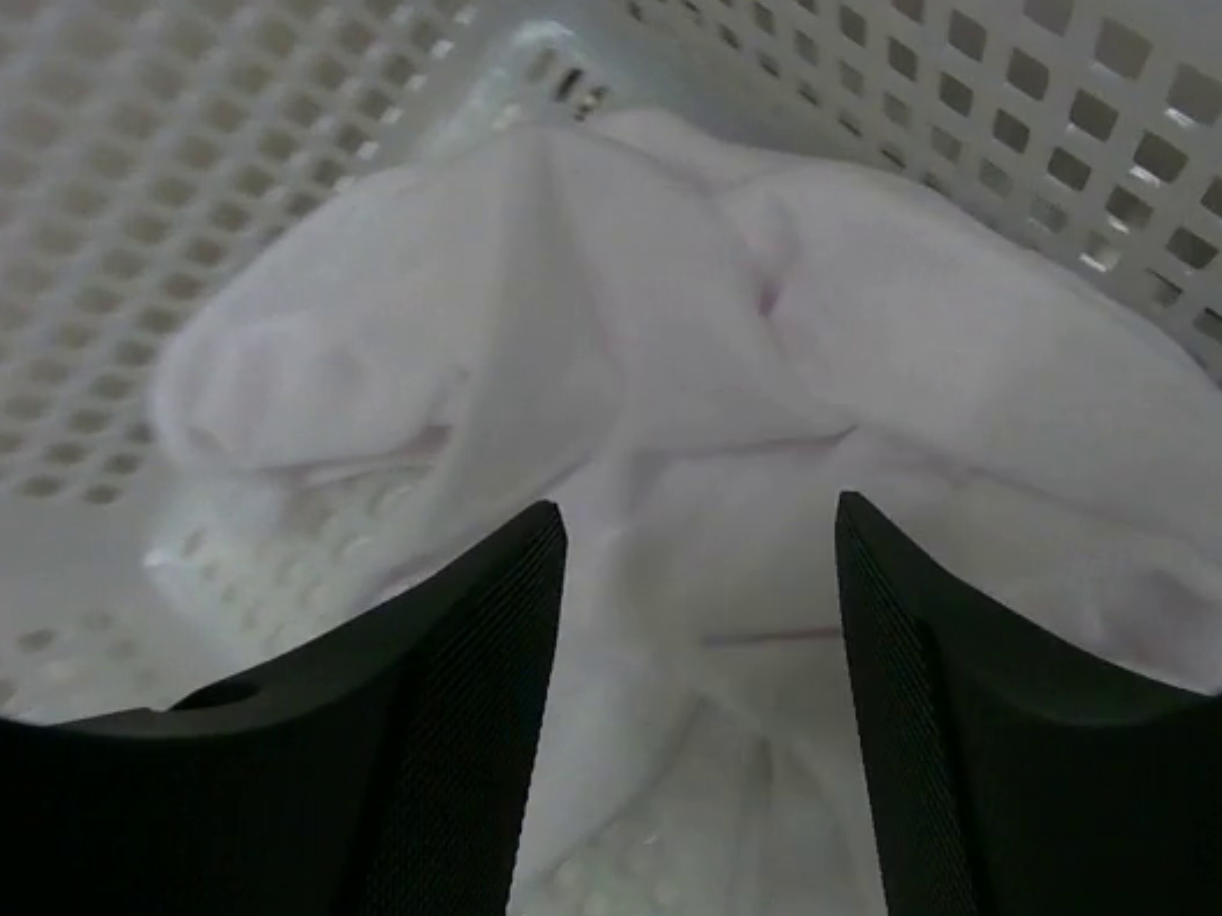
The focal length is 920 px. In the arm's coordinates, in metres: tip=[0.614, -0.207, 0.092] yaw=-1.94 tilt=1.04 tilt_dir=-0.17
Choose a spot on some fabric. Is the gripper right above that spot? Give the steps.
Fabric: pixel (659, 328)
Where the gripper would land: (788, 519)
Error right in the image ~ -0.029 m
Error up in the image ~ 0.045 m
Image right, in the arm's axes = (cos(yaw), sin(yaw)) = (cos(-1.94), sin(-1.94)) = (-0.361, -0.933)
Image up, in the arm's axes = (-sin(yaw), cos(yaw)) = (0.933, -0.361)
Move = error right * image right + error up * image up = -0.029 * (-0.361, -0.933) + 0.045 * (0.933, -0.361) = (0.052, 0.011) m
Goal = tip + move = (0.614, -0.207) + (0.052, 0.011) = (0.666, -0.196) m
Length of the move = sqrt(0.052**2 + 0.011**2) = 0.053 m
Lined up (within 0.02 m)? 0.053 >= 0.02, so no
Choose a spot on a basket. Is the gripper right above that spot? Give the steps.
Basket: pixel (1190, 89)
Where the gripper would land: (788, 519)
Error right in the image ~ 0.074 m
Error up in the image ~ 0.051 m
Image right, in the arm's axes = (cos(yaw), sin(yaw)) = (cos(-1.94), sin(-1.94)) = (-0.361, -0.933)
Image up, in the arm's axes = (-sin(yaw), cos(yaw)) = (0.933, -0.361)
Move = error right * image right + error up * image up = 0.074 * (-0.361, -0.933) + 0.051 * (0.933, -0.361) = (0.021, -0.087) m
Goal = tip + move = (0.614, -0.207) + (0.021, -0.087) = (0.635, -0.294) m
Length of the move = sqrt(0.021**2 + (-0.087)**2) = 0.089 m
Lined up (within 0.02 m)? 0.089 >= 0.02, so no
